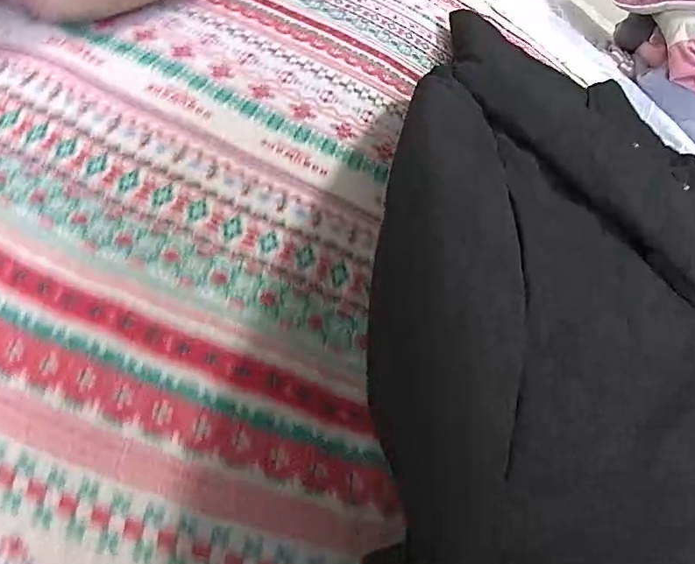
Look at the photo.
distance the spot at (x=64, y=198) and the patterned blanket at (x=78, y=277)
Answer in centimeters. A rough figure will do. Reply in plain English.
Between the spot at (x=64, y=198) and the patterned blanket at (x=78, y=277), the distance is 4 centimetres.

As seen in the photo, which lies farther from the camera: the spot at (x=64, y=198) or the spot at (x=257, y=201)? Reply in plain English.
Measured from the camera, the farther of the spot at (x=64, y=198) and the spot at (x=257, y=201) is the spot at (x=257, y=201).

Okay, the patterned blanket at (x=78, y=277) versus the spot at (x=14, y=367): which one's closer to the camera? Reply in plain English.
The nearer to the camera, of the patterned blanket at (x=78, y=277) and the spot at (x=14, y=367), is the spot at (x=14, y=367).

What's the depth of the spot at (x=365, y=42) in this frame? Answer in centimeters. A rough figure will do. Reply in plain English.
The depth of the spot at (x=365, y=42) is 41 centimetres.

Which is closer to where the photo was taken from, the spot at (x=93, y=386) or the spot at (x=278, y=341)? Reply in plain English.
For the spot at (x=93, y=386) versus the spot at (x=278, y=341), closer to the camera is the spot at (x=93, y=386).

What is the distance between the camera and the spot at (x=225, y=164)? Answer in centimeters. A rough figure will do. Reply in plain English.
The image puts the spot at (x=225, y=164) at a depth of 26 centimetres.

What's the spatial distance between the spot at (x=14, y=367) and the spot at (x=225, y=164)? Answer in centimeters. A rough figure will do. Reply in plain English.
The distance of the spot at (x=14, y=367) from the spot at (x=225, y=164) is about 14 centimetres.

